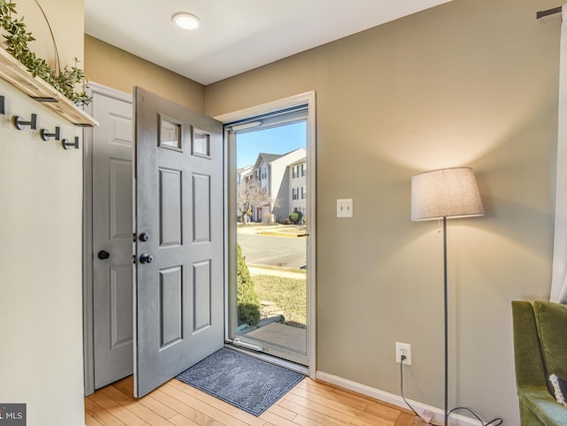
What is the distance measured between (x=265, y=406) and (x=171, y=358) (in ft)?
2.48

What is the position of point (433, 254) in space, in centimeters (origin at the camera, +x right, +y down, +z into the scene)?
(87, 24, 172)

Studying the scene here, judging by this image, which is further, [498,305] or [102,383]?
[102,383]

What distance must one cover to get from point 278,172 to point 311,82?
0.74m

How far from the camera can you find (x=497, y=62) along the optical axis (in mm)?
1563

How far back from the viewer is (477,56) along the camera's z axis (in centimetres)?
161

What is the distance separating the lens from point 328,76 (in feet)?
6.79

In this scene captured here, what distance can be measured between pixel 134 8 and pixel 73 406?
217 centimetres

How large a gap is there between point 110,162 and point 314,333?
1.89 meters

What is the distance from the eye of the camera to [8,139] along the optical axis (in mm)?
1009

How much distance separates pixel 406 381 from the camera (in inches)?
70.9

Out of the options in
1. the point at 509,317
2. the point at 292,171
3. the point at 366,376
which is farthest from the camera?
the point at 292,171

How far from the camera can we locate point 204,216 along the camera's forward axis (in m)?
2.40

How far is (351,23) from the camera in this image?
1.86 metres

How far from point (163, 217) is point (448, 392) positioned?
2.07 meters

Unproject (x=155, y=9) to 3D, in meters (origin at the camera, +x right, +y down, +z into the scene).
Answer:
(-0.75, -1.19, 1.69)

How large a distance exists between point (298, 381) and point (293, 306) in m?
0.59

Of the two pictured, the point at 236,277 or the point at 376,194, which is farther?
the point at 236,277

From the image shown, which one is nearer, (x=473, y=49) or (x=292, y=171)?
(x=473, y=49)

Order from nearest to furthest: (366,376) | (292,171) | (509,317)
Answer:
(509,317), (366,376), (292,171)

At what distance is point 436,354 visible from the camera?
1716 millimetres

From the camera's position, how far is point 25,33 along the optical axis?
3.41ft

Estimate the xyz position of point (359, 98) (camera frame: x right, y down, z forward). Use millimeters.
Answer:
(502, -764, 1958)
